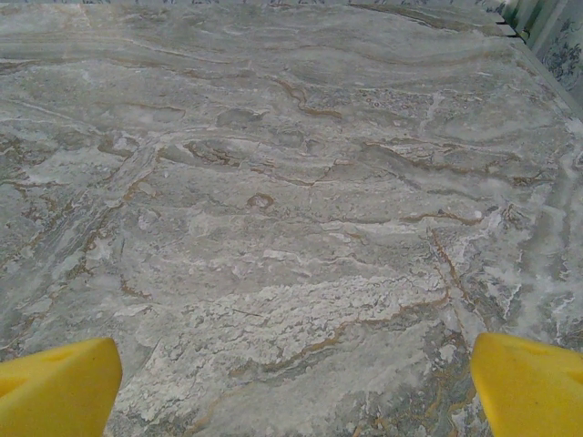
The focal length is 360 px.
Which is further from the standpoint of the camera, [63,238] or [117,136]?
[117,136]

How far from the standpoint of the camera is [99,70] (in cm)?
28.1

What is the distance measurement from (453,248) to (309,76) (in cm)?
17.5

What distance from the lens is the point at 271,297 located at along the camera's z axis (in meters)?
0.168

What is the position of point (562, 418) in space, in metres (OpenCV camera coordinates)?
(0.049, 0.036, 0.064)

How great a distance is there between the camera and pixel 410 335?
6.23 inches

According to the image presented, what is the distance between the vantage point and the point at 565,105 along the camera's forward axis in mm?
268

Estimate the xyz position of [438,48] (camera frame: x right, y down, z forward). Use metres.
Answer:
(0.130, -0.152, 0.314)

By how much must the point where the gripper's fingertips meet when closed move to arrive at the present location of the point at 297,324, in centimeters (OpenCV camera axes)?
(0.1, 1.2, 6.7)

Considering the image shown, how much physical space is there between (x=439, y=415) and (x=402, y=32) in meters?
0.321

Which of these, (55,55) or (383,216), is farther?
(55,55)

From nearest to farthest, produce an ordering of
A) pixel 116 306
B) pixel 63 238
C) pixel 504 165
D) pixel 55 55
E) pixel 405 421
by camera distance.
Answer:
pixel 405 421
pixel 116 306
pixel 63 238
pixel 504 165
pixel 55 55

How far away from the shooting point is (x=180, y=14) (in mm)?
344

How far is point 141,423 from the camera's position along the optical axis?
0.135 metres

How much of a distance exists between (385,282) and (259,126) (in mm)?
136

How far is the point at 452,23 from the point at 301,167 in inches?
9.97

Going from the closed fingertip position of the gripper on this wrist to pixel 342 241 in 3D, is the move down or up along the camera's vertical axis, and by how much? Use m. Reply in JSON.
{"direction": "up", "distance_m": 0.023}

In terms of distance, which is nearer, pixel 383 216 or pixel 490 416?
pixel 490 416

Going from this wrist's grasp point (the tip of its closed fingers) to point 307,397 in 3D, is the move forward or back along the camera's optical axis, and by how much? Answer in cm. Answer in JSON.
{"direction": "forward", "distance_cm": 4.9}

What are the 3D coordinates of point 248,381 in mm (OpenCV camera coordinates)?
(-18, 67, 145)

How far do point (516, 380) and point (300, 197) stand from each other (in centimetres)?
14.5

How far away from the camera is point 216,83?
0.274m

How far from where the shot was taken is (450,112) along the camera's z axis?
10.16 inches

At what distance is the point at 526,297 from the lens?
0.171 metres

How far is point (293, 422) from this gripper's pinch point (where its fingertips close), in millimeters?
62

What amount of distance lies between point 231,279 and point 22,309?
0.096m

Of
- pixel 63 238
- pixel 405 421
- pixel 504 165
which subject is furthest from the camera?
pixel 504 165
